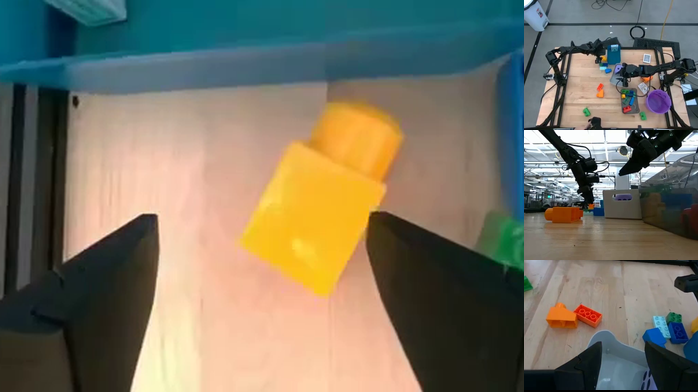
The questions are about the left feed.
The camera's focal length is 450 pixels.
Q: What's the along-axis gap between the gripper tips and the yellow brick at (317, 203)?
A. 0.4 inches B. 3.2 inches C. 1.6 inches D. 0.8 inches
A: D.
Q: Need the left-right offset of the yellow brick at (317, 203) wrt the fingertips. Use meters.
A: right by 0.019 meters
